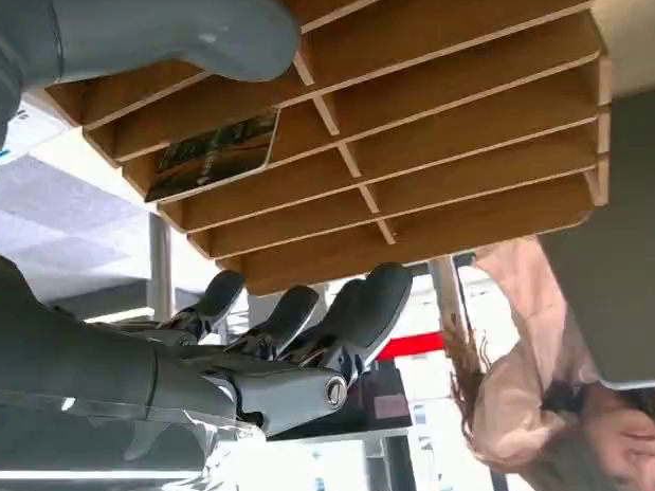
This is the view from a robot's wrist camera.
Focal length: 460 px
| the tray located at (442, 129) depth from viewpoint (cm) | 20.6 |
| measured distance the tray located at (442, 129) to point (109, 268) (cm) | 307.8 |
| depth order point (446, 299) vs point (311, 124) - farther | point (446, 299) |
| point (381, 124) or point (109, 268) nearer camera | point (381, 124) |
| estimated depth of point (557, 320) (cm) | 74.2 |
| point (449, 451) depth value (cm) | 325.8 |
